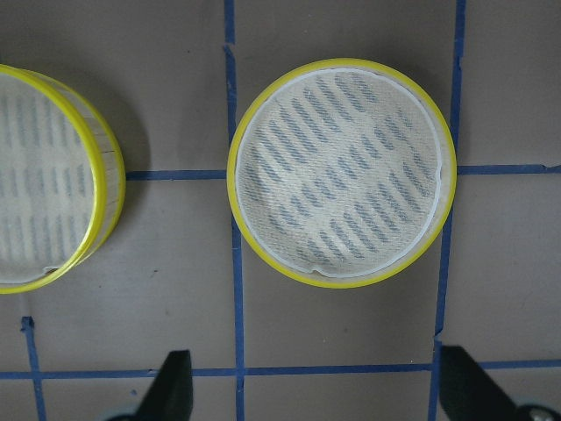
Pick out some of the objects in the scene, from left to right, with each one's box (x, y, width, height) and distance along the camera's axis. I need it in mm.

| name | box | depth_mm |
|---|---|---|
| round yellow-rimmed container | [0, 65, 125, 229] | 415 |
| round yellow-rimmed container | [227, 59, 230, 230] | 429 |

